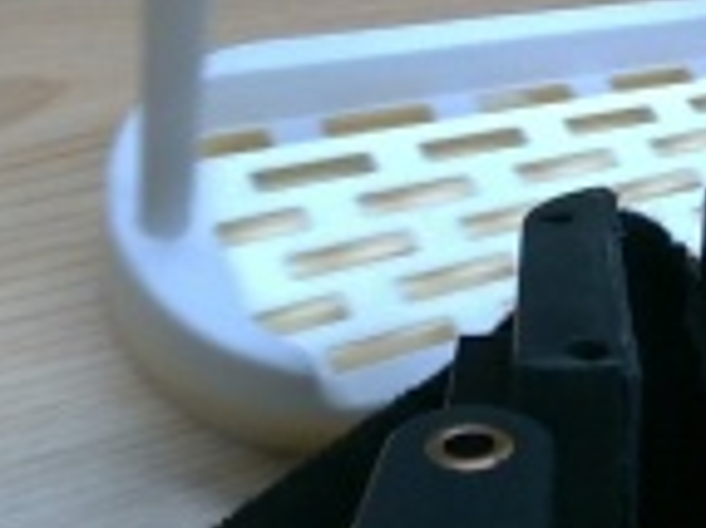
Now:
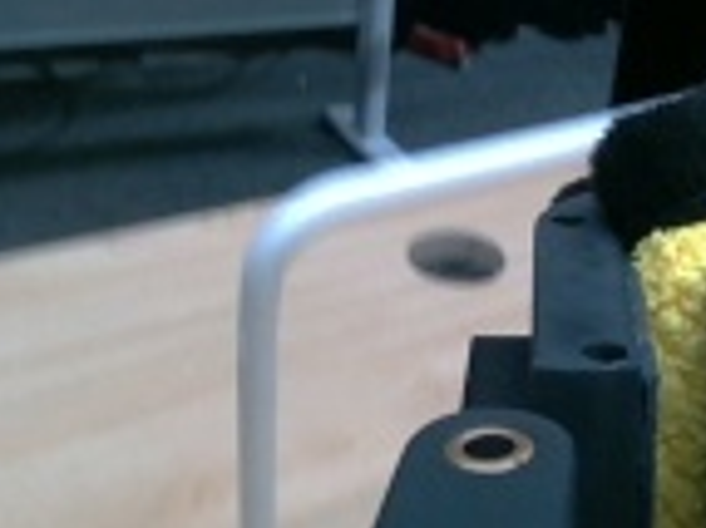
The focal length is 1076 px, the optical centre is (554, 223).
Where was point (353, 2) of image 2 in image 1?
out of view
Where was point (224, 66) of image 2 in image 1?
out of view
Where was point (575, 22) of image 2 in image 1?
out of view
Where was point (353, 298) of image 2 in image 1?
out of view
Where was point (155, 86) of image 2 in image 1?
out of view
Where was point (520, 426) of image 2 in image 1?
on the gripper
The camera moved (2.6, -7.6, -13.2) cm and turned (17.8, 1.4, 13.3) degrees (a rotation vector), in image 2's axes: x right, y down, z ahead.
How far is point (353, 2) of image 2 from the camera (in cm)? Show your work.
Match in image 1: out of view, so can't triangulate
Depth ≈ 186.6 cm
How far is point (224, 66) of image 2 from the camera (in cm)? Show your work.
Match in image 1: out of view, so can't triangulate
Depth ≈ 216.7 cm
